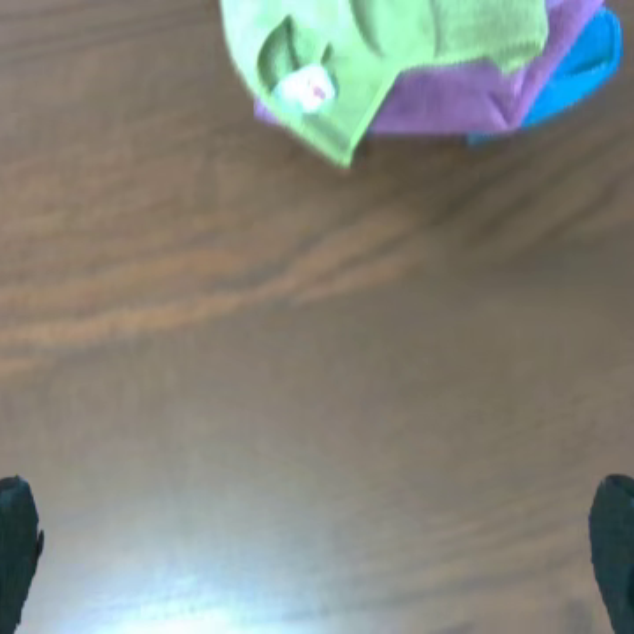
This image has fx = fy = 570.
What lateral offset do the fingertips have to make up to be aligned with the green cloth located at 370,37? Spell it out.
Twenty-nine millimetres right.
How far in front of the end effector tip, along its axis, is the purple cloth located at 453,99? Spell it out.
Two hundred forty-seven millimetres.
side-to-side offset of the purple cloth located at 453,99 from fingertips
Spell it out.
Seventy-six millimetres right.
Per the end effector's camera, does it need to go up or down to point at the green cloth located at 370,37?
Up.
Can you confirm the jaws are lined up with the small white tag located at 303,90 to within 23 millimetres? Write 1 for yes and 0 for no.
0
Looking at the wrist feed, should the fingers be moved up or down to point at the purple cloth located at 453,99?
Up.
